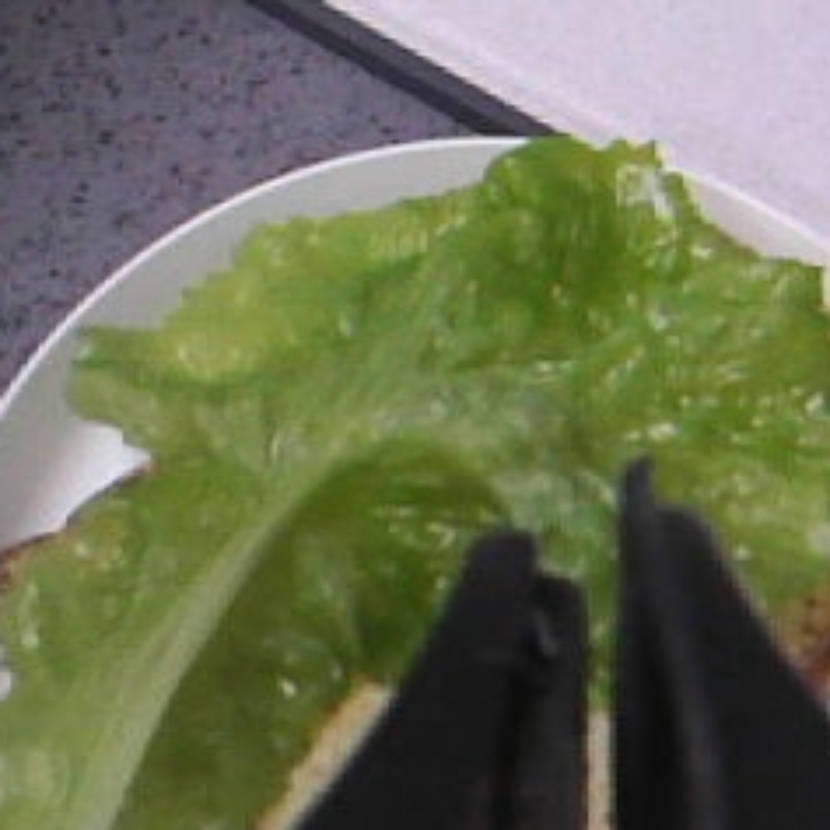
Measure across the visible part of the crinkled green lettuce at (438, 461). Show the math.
Actual size ≈ 14.0 cm
Opposite edges: (14, 677), (817, 270)
Apparent size = √((817 - 14)² + (677 - 270)²) = 900 px
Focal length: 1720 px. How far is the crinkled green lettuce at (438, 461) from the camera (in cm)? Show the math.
Distance = focal length × actual size / apparent size = 1720 × 14.0 / 900 = 26.8 cm
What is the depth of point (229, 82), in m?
0.38
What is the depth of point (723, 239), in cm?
31.4
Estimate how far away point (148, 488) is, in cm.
27.3
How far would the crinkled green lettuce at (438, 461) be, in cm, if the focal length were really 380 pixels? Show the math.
Distance = focal length × actual size / apparent size = 380 × 14.0 / 900 = 5.9 cm
